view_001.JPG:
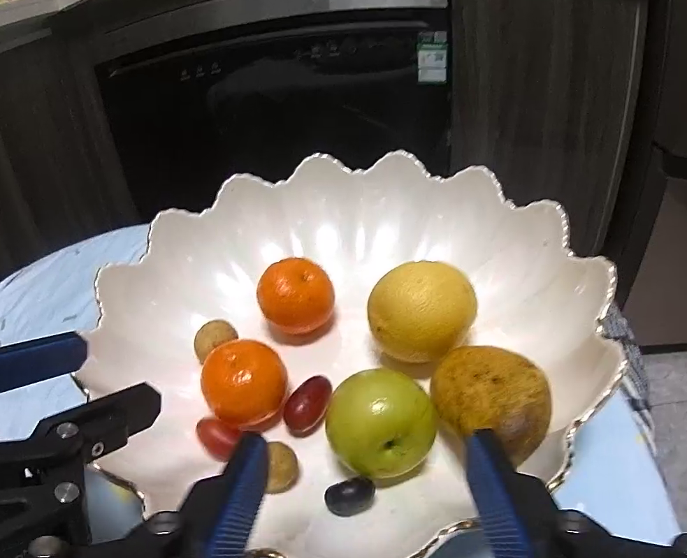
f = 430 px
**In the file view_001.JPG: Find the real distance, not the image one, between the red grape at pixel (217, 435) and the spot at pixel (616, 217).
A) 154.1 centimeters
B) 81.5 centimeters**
B)

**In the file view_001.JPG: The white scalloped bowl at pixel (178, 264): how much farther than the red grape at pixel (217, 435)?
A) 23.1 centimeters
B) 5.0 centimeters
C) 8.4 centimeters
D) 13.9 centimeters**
C)

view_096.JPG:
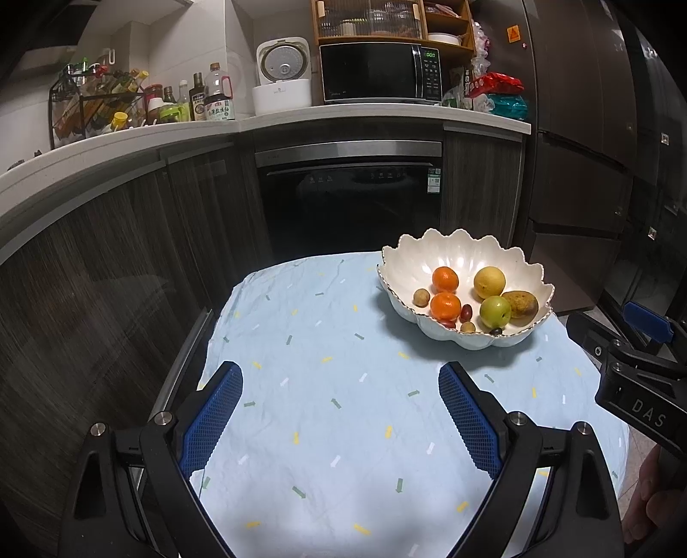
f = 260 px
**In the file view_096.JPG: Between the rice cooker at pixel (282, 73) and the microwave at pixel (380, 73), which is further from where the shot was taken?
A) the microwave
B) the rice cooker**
B)

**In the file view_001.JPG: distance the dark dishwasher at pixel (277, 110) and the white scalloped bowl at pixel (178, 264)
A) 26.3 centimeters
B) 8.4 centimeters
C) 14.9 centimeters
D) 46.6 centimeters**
D)

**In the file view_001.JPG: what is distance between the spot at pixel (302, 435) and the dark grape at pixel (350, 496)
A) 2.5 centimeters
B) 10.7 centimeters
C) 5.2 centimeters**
C)

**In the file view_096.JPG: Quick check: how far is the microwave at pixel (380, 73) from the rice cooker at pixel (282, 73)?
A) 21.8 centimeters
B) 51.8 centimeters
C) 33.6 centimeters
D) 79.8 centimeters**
B)

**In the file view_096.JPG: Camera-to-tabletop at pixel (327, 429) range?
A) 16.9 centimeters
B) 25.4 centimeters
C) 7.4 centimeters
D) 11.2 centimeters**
B)

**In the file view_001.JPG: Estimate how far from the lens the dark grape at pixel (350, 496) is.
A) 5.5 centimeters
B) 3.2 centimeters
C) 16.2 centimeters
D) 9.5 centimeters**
C)

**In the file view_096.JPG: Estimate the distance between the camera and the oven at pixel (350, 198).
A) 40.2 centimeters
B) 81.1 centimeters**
B)

